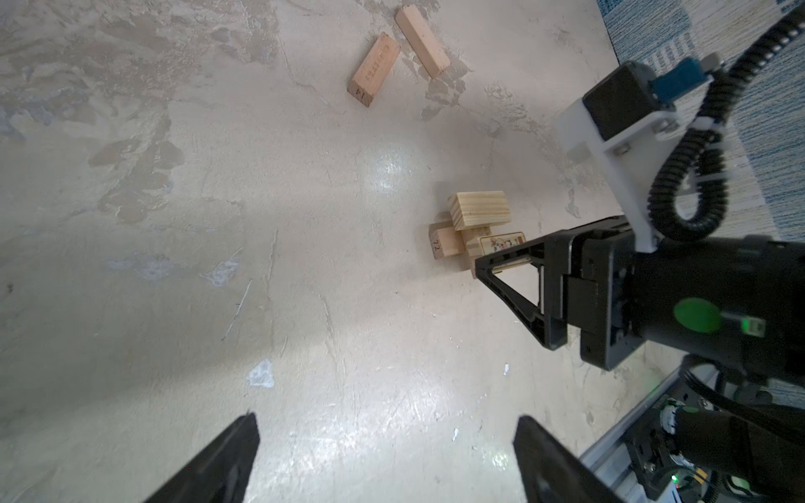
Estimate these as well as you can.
Q1. Taking image rows numbered from the bottom, is the row of the plain loose bar at x=422, y=41 minus the row of the tower at x=475, y=231 positive or negative?
A1. Positive

Q2. If this image were rotated 180 degrees, which side of the tower at x=475, y=231 would the gripper be on, left or right?
A2. Right

Q3. Turn the image a quarter turn counterclockwise. Which of the tower at x=475, y=231 or the stamped loose bar at x=374, y=69 would then be further left?
A3. The stamped loose bar

